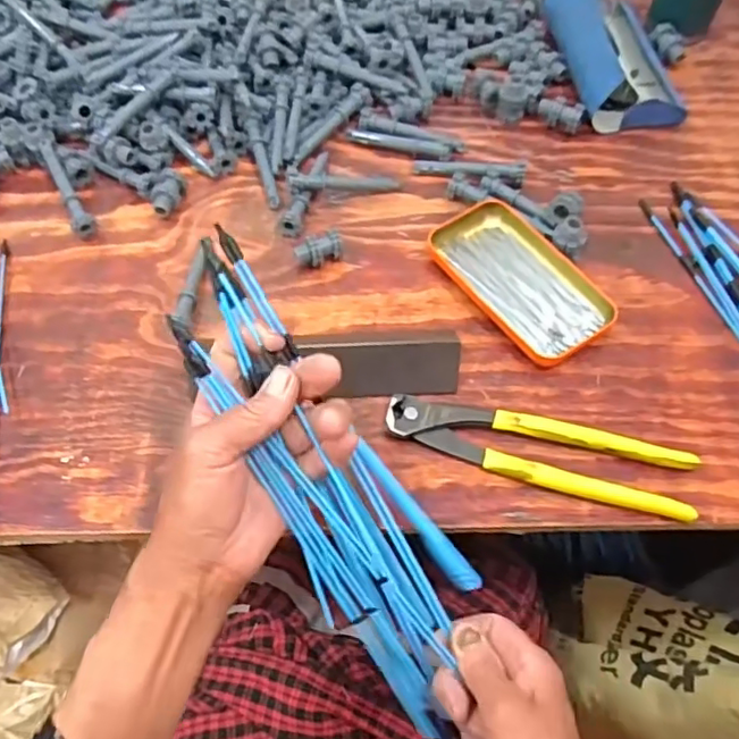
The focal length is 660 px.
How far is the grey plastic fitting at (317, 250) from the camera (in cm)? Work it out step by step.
Opposite edges: (295, 257), (342, 243)
True span across the view ≈ 3.9 cm
Span in pixels = √((342 − 295)² + (257 − 243)²) = 49 px
Distance = focal length × true span / span in pixels = 660 × 3.9 / 49 = 52.5 cm
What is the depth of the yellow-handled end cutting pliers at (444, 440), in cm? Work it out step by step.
Opposite edges: (388, 432), (696, 510)
True span across the view ≈ 21.1 cm
Span in pixels = √((696 − 388)² + (510 − 432)²) = 318 px
Distance = focal length × true span / span in pixels = 660 × 21.1 / 318 = 43.8 cm
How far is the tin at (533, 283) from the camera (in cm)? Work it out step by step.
Opposite edges: (455, 217), (585, 346)
True span across the view ≈ 13.9 cm
Span in pixels = √((585 − 455)² + (346 − 217)²) = 183 px
Distance = focal length × true span / span in pixels = 660 × 13.9 / 183 = 50.1 cm
